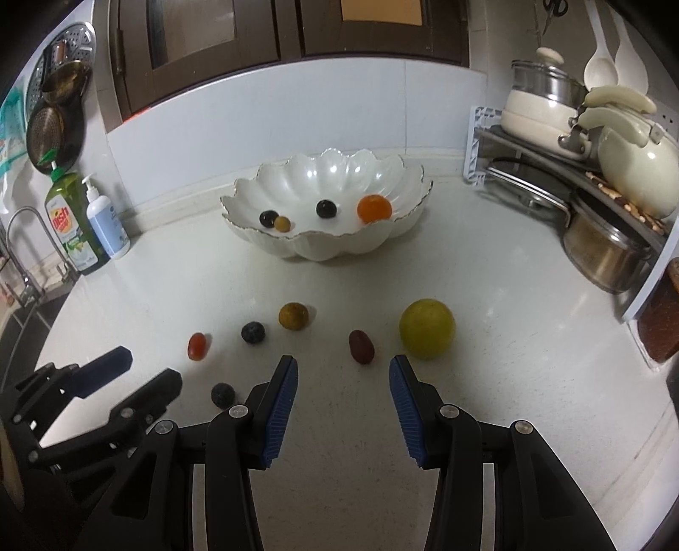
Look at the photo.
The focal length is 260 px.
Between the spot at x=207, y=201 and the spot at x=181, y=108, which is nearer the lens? The spot at x=181, y=108.
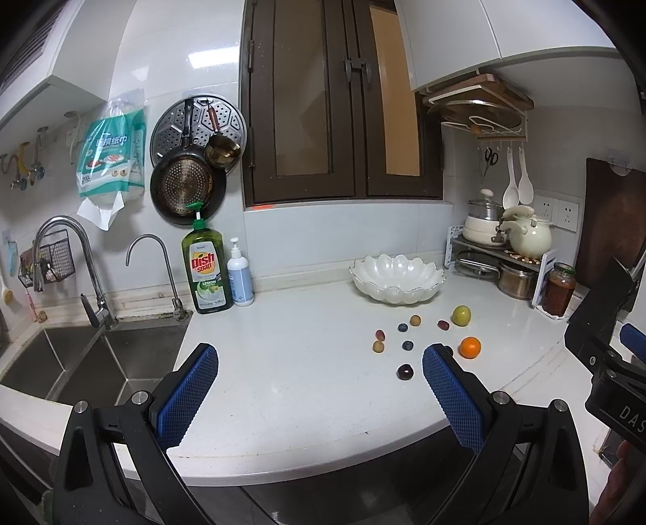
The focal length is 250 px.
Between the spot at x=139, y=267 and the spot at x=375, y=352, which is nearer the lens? The spot at x=375, y=352.
